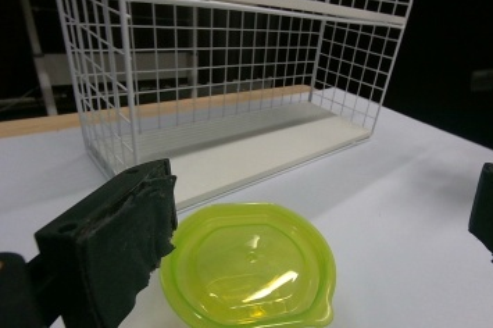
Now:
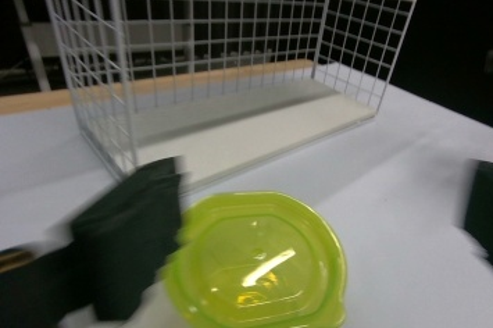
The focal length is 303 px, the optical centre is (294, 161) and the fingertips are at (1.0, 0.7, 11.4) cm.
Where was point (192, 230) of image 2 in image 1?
[188, 237]
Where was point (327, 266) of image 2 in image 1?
[317, 270]
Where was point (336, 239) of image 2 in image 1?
[327, 246]
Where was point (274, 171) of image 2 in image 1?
[271, 187]
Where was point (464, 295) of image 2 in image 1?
[458, 299]
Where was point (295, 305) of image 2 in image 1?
[286, 306]
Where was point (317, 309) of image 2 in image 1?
[306, 309]
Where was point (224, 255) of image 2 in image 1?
[219, 261]
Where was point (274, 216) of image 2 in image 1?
[268, 225]
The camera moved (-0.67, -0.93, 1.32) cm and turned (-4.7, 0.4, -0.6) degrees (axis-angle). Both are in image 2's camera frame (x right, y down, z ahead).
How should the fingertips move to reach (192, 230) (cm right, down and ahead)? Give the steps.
Same point in image 1: (188, 237)
Lens distortion: small
Without the rotation = (188, 237) rotated by (4.7, -0.4, 0.6) degrees = (187, 210)
Disparity in y = 210 - 230 = -20 px
Pixels from centre = 210 - 161 = 49 px
Depth = (focal length * move down - pixels from centre * move ahead) / disparity = (303 * (-0.93) - 49 * 1.32) / (-20) = (-281.79 - 64.68) / (-20) = -346.47 / (-20) = 17.3 cm
Right of the camera = (x - centre x) * depth / focal length = (192 - 294) * 17.3 / 303 = -5.8 cm
Down from the camera = (y - centre y) * depth / focal length = (230 - 161) * 17.3 / 303 = 3.9 cm
Offset = (right, down, depth) - fingertips = (-5.8, 3.9, 17.3) - (1.0, 0.7, 11.4) = (-6.8, 3.2, 5.9) cm
Is that point where the fingertips would close? no
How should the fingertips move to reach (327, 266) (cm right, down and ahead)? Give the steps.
Same point in image 1: (317, 270)
Lens distortion: small
Without the rotation = (317, 270) rotated by (4.7, -0.4, 0.6) degrees = (313, 243)
Disparity in y = 243 - 266 = -23 px
Pixels from centre = 243 - 161 = 82 px
Depth = (focal length * move down - pixels from centre * move ahead) / disparity = (303 * (-0.93) - 82 * 1.32) / (-23) = (-281.79 - 108.24) / (-23) = -390.03 / (-23) = 17.0 cm
Right of the camera = (x - centre x) * depth / focal length = (327 - 294) * 17.0 / 303 = 1.9 cm
Down from the camera = (y - centre y) * depth / focal length = (266 - 161) * 17.0 / 303 = 5.9 cm
Offset = (right, down, depth) - fingertips = (1.9, 5.9, 17.0) - (1.0, 0.7, 11.4) = (0.9, 5.2, 5.6) cm
Is that point where the fingertips would close? no
